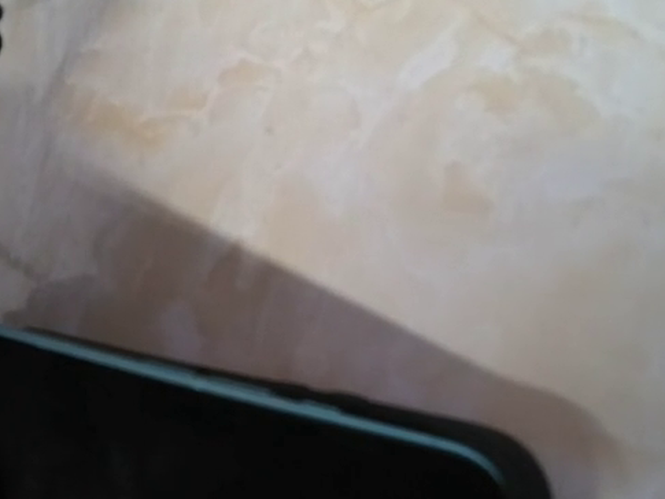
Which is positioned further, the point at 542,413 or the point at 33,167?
the point at 33,167

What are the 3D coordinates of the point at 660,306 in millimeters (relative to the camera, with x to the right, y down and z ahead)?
(48, 8, 97)

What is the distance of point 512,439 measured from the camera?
10.6 cm

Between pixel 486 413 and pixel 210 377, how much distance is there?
0.046 m

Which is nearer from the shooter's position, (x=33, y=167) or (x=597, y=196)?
(x=597, y=196)

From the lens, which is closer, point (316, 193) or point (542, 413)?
point (542, 413)

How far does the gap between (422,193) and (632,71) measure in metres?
0.041

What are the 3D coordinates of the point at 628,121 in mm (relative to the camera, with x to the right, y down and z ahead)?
(46, -20, 105)

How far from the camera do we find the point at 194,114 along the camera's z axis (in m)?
0.168

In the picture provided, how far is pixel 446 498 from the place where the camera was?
9.5 cm

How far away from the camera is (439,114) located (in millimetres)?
126

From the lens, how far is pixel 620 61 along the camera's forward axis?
0.352ft

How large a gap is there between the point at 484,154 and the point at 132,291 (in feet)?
0.311

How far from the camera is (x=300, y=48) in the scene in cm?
15.0

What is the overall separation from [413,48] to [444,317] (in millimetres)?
52

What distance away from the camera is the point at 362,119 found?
0.136 m

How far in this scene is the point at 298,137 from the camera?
0.478ft

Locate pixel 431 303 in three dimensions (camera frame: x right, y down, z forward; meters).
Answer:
(0.017, 0.009, 0.120)

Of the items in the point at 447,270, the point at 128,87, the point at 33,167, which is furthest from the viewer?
the point at 33,167

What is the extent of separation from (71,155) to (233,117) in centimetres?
6.8

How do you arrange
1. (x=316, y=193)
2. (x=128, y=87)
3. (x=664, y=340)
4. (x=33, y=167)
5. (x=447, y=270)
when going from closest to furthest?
(x=664, y=340)
(x=447, y=270)
(x=316, y=193)
(x=128, y=87)
(x=33, y=167)

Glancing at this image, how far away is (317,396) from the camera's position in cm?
11.6

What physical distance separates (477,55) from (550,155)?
2.5 cm
